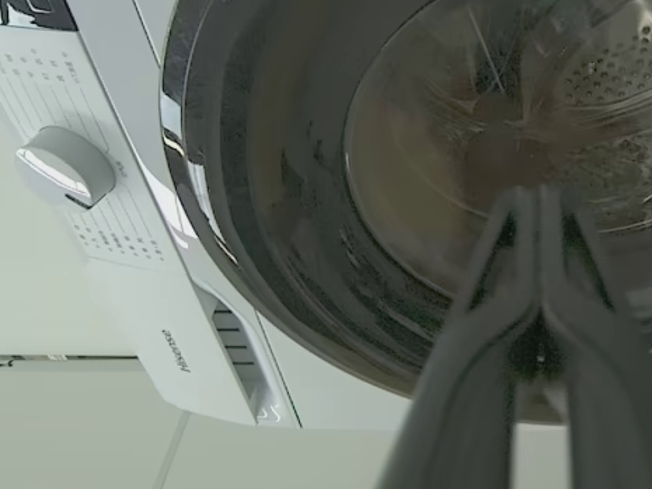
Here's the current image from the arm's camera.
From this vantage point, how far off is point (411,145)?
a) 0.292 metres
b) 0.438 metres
b)
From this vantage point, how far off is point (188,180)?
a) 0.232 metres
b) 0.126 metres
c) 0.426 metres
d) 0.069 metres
c)
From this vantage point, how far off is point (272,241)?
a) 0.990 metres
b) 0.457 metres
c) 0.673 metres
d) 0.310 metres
b)
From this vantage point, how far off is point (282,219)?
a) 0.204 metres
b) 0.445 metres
b)
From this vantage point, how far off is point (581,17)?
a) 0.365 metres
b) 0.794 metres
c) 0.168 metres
a)
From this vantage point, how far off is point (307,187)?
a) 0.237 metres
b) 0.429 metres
b)
